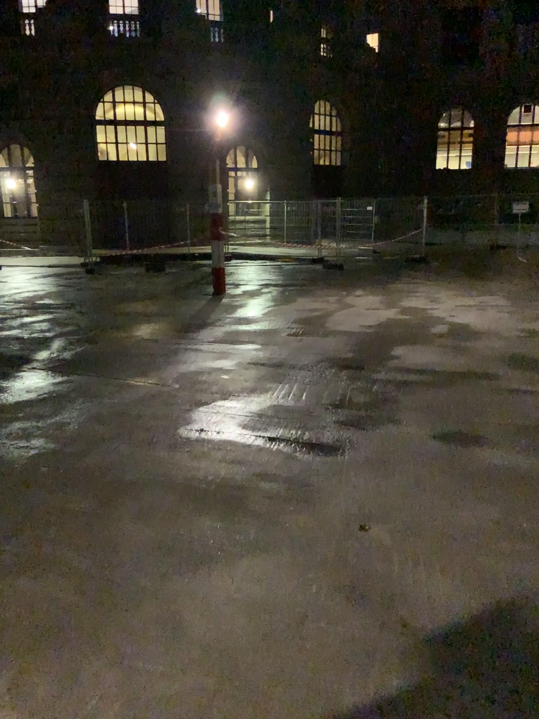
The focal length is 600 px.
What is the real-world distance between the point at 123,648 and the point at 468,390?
3562 millimetres

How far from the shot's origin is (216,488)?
3025 mm

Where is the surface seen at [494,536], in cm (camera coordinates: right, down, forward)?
(96, 78, 254)

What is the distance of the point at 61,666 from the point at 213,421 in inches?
91.3

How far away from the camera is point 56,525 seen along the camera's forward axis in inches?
104

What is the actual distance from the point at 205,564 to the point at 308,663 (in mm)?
649

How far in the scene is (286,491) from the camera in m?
3.00

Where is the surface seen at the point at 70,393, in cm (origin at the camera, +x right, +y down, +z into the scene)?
(-155, 32, 466)

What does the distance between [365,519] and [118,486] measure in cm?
125

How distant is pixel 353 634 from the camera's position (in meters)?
1.94

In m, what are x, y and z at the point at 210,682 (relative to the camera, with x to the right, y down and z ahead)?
(-0.17, 0.97, 1.76)

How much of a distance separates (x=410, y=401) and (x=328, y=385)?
0.73 meters

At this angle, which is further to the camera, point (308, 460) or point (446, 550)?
point (308, 460)

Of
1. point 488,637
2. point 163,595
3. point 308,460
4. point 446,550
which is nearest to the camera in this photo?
point 488,637

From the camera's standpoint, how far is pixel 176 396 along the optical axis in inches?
182

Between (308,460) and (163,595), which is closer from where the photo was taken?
(163,595)

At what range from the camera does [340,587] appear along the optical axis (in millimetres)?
2195

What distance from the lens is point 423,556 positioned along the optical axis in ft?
7.86

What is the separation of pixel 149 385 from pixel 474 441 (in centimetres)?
259

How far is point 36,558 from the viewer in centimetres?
238

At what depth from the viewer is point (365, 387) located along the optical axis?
4.86 meters

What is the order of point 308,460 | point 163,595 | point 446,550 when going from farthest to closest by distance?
point 308,460
point 446,550
point 163,595
